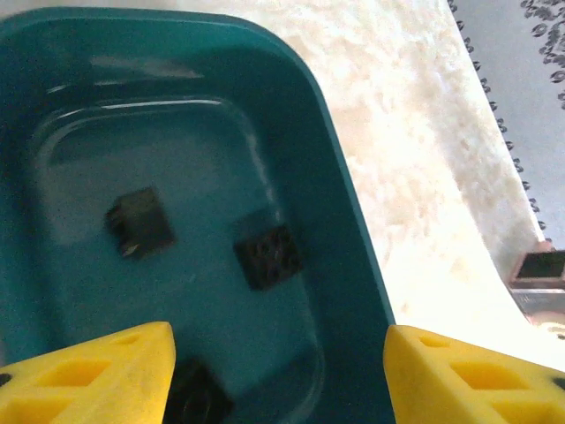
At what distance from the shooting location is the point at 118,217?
0.166m

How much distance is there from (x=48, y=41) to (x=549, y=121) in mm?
518

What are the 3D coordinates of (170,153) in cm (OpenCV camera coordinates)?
(-6.4, -3.7, 21.0)

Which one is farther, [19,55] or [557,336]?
[557,336]

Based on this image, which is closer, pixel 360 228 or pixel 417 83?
pixel 360 228

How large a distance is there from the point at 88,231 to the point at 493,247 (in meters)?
0.368

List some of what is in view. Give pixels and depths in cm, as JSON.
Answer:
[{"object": "teal tray", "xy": [344, 221], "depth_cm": 19.6}]

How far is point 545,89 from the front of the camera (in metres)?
0.417

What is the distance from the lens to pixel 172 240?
0.173 meters

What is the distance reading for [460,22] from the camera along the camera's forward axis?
46.5cm

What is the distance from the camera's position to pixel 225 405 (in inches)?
7.05

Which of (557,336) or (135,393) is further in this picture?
(557,336)

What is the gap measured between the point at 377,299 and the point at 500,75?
419 millimetres

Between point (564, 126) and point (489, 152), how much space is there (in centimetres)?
11.8

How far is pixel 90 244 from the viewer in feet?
0.594

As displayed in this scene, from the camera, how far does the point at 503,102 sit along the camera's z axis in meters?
0.457

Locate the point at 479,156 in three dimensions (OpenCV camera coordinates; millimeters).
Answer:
(221, -63, 375)

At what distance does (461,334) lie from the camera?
0.311 meters
